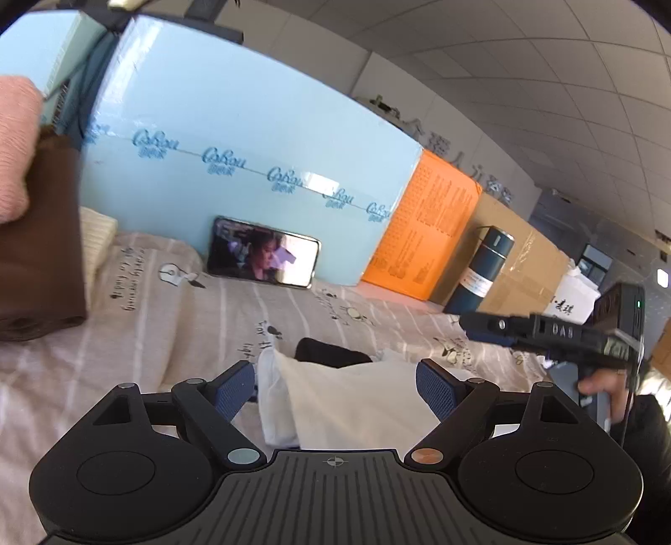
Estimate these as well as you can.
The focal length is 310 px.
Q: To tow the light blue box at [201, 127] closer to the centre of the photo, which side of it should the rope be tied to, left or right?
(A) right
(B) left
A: A
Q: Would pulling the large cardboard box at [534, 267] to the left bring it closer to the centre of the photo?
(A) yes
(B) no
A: A
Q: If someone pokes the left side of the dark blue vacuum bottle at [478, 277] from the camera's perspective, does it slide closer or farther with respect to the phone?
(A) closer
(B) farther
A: B
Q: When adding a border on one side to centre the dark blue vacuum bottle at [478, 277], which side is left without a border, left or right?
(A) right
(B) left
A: B
